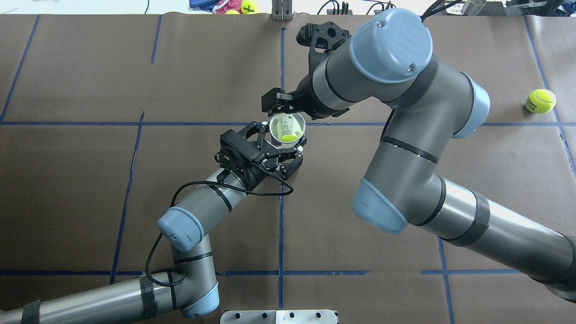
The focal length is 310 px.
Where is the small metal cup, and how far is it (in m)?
(470, 7), 1.078 m
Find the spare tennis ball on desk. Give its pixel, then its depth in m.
(247, 6), 1.122 m
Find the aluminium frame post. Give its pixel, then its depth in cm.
(281, 11), 99.2 cm
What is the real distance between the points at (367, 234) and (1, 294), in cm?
87.8
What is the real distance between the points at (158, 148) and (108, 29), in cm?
47.5
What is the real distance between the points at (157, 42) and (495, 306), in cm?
117.4
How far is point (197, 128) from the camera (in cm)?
89.2
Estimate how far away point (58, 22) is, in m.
1.024
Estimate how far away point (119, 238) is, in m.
0.784
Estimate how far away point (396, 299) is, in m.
0.737
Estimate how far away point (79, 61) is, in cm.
96.9
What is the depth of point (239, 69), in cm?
96.4
